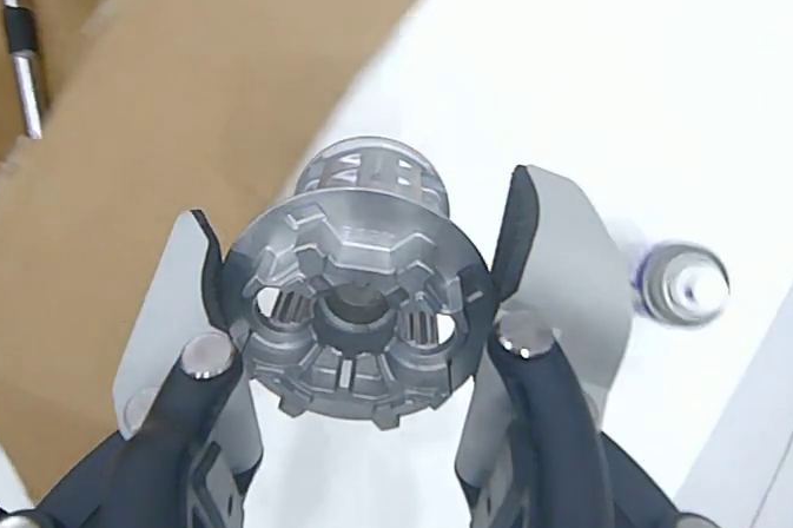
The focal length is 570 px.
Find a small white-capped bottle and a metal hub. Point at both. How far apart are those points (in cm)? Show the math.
Small white-capped bottle: pixel (682, 282), depth ≈ 26.7 cm
Metal hub: pixel (352, 332), depth ≈ 11.9 cm
Offset in the image plane ≈ 15.2 cm
Depth offset = 26.7 - 11.9 = 14.8 cm
Total distance = √(offset in the image plane² + depth offset²) = √(15.2² + 14.8²) = 21.2 cm
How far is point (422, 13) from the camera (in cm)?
38.7
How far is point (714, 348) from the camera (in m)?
0.370
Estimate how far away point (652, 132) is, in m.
0.377
